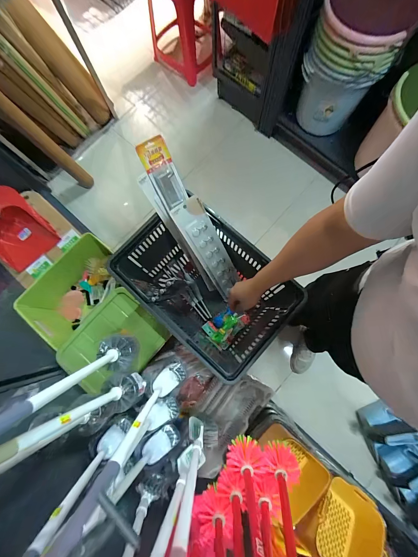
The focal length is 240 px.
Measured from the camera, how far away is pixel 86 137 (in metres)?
1.60

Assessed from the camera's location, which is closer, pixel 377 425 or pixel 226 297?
pixel 226 297

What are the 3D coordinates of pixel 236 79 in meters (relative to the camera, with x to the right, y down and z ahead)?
(0.168, -1.189, 1.474)

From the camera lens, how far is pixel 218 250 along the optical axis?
733mm

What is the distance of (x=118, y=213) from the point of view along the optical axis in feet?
5.61

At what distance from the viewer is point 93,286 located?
1141 mm

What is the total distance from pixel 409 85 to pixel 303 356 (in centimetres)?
129.7

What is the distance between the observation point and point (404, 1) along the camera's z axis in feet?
2.88

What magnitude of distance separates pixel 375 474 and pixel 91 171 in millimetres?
2343

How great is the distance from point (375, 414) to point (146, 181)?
1.42 meters

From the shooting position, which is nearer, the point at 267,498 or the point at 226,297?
the point at 267,498

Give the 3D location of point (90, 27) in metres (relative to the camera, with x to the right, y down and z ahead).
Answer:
(-0.811, -1.720, 1.713)

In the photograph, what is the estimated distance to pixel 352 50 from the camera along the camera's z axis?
0.92 meters

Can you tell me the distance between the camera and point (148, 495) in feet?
1.82

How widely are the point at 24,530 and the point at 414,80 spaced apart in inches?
72.49

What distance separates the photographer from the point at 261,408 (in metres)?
0.94

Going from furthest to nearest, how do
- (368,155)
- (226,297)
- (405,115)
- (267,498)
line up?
(368,155) → (405,115) → (226,297) → (267,498)

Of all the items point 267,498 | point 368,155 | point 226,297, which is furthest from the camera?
point 368,155

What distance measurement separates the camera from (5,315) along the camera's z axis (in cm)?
129.1

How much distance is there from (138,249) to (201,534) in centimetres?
73.6

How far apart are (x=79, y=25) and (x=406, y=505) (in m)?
3.40

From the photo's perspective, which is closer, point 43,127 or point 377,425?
point 377,425

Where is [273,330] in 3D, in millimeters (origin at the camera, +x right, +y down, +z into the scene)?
(169, 136, 618)
